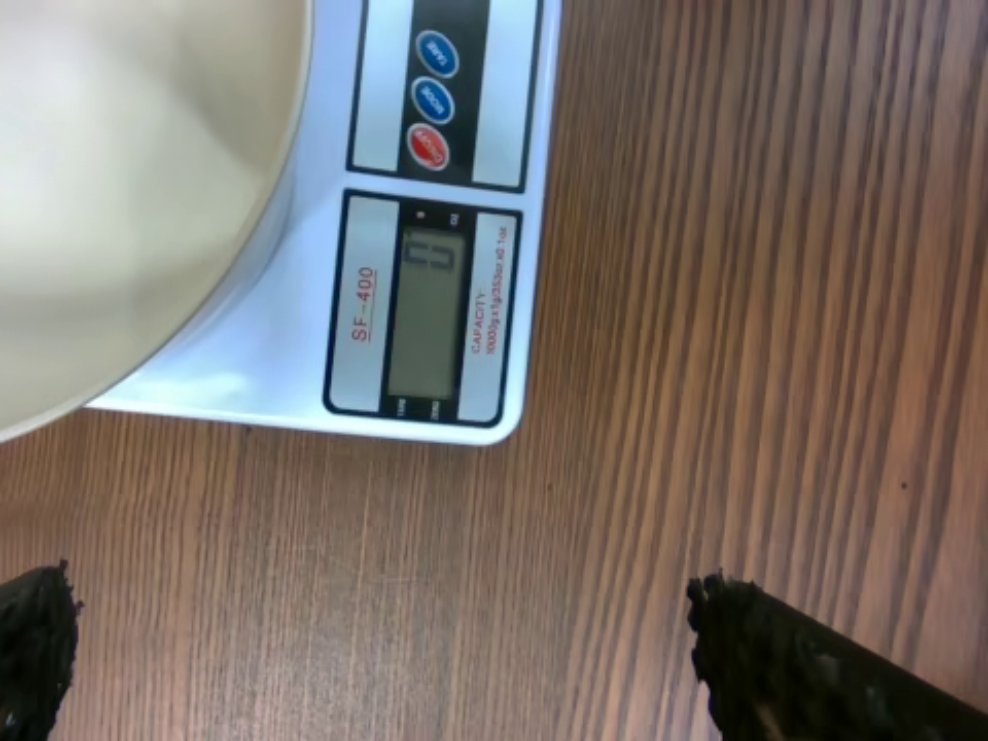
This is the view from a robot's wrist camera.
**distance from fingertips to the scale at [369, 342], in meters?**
~0.116 meters

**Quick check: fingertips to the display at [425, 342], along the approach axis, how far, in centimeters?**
~11.7 centimeters

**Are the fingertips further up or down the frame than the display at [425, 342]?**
down

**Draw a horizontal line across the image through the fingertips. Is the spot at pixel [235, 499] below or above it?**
above

